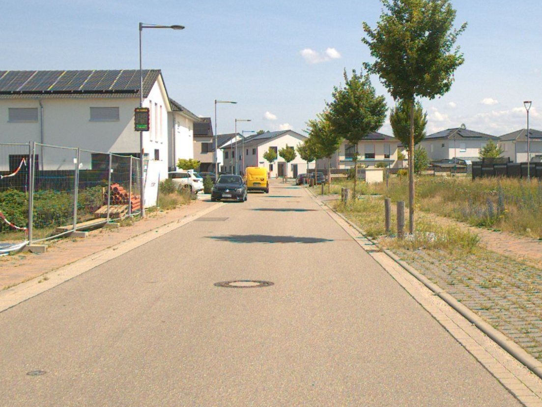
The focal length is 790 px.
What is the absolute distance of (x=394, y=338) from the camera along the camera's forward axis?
7552 mm

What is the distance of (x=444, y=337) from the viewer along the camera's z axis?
7.54m

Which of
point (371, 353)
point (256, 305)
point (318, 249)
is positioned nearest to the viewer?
point (371, 353)

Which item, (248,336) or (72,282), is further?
(72,282)

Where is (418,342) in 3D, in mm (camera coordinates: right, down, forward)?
(1371, 1223, 7333)

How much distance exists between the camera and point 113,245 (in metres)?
16.8

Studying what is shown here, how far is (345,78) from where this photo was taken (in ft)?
113

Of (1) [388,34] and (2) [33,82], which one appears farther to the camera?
(2) [33,82]

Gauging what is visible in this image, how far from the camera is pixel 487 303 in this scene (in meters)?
9.15

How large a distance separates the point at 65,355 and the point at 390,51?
12817 mm

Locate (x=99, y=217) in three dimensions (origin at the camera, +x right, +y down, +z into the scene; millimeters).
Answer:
(-5296, 408, 25081)

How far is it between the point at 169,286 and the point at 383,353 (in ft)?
16.0

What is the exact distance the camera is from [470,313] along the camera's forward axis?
8676 millimetres

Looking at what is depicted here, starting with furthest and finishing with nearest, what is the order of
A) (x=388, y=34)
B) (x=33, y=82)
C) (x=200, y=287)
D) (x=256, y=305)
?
(x=33, y=82) > (x=388, y=34) > (x=200, y=287) > (x=256, y=305)

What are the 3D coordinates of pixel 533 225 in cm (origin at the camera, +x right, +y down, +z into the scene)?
(613, 50, 1823)

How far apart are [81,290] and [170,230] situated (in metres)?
11.1

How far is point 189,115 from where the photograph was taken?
205ft

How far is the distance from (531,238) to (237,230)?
8.30 meters

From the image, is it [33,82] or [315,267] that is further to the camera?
[33,82]

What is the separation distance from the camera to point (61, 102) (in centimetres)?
4519

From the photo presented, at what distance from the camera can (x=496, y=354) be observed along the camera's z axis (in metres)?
6.90

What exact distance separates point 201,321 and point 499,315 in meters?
3.16

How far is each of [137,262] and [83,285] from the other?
2901 millimetres
